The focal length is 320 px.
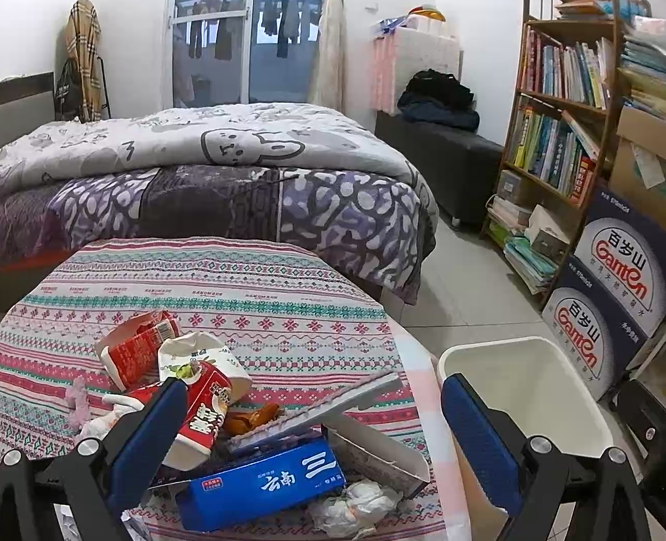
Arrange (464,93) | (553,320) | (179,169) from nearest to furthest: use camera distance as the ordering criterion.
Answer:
(179,169), (553,320), (464,93)

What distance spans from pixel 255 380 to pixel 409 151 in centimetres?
171.8

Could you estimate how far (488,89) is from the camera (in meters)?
1.484

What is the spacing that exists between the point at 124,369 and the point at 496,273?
3.806 feet

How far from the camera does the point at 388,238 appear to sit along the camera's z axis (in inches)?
21.65

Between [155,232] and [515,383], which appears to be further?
[155,232]

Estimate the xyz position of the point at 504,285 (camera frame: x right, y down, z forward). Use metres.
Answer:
(0.610, 0.045, 1.000)

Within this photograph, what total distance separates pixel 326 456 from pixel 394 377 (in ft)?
0.240

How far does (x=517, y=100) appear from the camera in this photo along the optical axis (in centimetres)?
94.2

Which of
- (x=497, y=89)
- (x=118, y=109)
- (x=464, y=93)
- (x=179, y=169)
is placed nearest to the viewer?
(x=179, y=169)

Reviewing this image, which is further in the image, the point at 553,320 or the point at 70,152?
the point at 553,320

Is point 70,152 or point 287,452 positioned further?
point 70,152

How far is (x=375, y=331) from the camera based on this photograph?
381 millimetres

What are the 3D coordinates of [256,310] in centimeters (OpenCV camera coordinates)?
(-9.2, 4.9, 37.2)

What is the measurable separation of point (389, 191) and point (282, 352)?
0.381m

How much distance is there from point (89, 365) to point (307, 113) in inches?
51.96

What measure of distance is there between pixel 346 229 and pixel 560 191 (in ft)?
2.620

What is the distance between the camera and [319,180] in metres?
0.563

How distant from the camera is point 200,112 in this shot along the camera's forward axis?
1288mm

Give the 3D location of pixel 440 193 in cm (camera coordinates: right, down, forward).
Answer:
(49.8, -36.2, 137.7)

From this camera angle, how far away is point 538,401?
38.6 cm

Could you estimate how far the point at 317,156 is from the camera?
59.5 centimetres

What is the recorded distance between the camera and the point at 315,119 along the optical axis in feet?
3.611
